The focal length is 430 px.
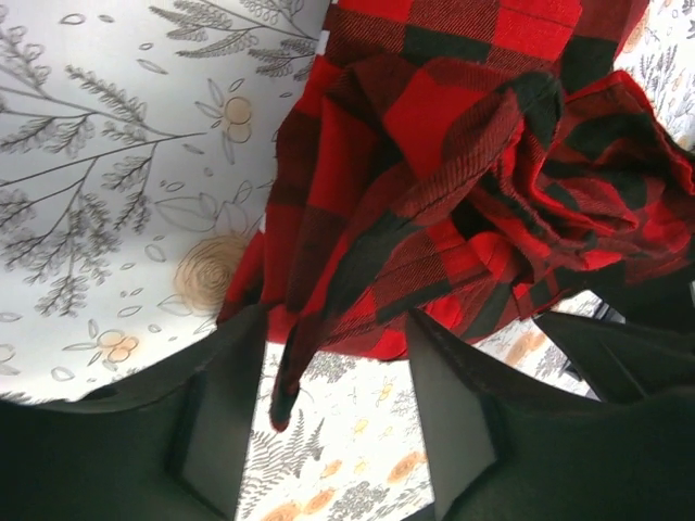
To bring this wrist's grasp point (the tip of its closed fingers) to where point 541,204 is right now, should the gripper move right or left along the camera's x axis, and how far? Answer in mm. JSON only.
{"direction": "right", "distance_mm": 75}

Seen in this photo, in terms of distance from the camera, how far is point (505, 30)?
0.16 m

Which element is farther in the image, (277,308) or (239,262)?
(239,262)

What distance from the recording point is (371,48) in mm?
145

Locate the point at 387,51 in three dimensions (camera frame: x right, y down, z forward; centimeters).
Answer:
(1.7, -7.4, 14.7)

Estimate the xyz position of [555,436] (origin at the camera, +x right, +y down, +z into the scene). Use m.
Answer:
(0.025, 0.020, 0.048)

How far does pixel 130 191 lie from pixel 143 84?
0.04 m

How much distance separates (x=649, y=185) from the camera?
0.21 meters

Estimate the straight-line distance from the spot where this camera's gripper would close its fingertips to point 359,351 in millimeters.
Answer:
57

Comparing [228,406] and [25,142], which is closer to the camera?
[228,406]

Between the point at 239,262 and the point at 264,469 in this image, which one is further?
the point at 264,469

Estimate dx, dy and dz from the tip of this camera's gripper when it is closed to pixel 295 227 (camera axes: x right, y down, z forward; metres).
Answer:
(-0.015, -0.032, 0.009)

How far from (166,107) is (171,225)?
1.76 inches

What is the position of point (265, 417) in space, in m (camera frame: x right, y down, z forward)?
(-0.045, 0.093, 0.259)

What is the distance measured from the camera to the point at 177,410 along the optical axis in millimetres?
70

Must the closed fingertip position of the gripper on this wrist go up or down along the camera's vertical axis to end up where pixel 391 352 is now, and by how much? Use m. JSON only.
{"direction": "down", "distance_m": 0.027}

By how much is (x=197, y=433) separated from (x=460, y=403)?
5.2cm

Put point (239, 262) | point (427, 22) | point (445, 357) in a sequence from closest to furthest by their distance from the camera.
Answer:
1. point (445, 357)
2. point (427, 22)
3. point (239, 262)

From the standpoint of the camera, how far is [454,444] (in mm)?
89

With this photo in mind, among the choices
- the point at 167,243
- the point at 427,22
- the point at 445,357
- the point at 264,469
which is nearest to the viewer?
the point at 445,357

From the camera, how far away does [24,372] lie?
162mm

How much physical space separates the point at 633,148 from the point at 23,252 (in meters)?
0.26

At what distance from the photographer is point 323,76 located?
5.79 inches

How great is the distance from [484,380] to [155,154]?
0.13 m

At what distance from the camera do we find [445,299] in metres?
0.21

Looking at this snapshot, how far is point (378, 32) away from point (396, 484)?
0.42 metres

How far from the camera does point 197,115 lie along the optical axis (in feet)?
0.51
